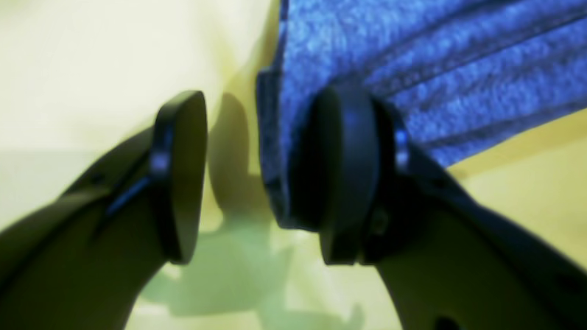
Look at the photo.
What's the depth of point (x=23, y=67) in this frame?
Point (x=23, y=67) sits about 0.133 meters away.
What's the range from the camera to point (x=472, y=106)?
Somewhere near 0.143 meters.
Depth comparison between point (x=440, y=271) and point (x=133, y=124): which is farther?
Point (x=133, y=124) is the farther one.
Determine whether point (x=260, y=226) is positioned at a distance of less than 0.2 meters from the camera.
yes
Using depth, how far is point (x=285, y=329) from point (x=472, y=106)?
0.115 meters or so.
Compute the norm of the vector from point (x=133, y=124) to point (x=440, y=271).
Close to 0.113 meters.
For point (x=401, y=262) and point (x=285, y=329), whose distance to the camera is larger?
Point (x=285, y=329), it's more distant.
